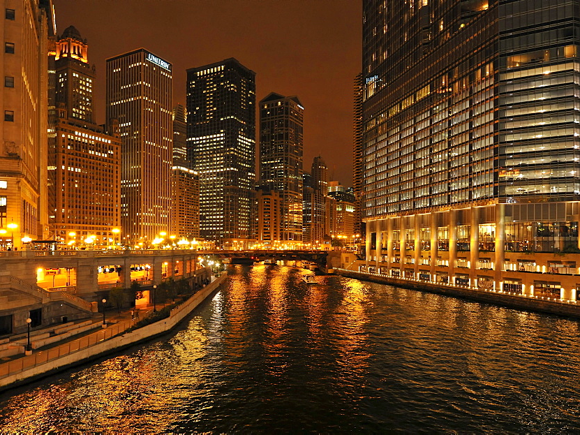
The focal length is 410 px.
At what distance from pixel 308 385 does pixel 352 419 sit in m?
7.41

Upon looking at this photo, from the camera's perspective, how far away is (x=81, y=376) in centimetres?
3517

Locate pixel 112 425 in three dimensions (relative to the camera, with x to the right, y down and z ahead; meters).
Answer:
(-12.67, 14.78, 28.21)

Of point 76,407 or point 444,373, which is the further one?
point 444,373

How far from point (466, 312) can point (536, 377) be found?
35.0 m

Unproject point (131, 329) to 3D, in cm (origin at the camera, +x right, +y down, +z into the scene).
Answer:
(-1850, 1300, 4635)

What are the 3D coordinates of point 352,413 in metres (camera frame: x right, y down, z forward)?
(4.81, 15.35, 32.05)

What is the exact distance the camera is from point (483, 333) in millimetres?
58011

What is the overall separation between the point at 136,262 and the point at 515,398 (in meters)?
55.7

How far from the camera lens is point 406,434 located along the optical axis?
95.1 ft

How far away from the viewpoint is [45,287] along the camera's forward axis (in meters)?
59.1

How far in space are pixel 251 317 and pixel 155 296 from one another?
16327 millimetres

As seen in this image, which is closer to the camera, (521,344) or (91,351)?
(91,351)

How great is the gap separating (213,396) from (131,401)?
21.6ft

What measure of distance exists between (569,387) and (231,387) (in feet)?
101

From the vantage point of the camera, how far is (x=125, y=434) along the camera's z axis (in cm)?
2718

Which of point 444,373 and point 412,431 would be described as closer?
point 412,431

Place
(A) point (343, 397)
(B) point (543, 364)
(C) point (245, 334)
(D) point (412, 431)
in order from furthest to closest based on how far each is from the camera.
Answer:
(C) point (245, 334)
(B) point (543, 364)
(A) point (343, 397)
(D) point (412, 431)

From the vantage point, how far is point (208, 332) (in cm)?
5480

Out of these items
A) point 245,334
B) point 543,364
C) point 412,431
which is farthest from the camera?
point 245,334

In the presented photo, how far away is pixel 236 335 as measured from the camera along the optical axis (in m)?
54.7

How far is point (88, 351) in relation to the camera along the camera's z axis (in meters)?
38.5

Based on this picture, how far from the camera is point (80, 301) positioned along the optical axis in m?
51.3
